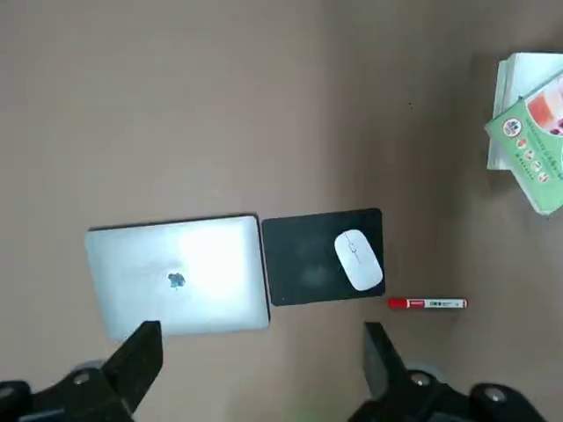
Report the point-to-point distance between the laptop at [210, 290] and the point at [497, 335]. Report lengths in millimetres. 540
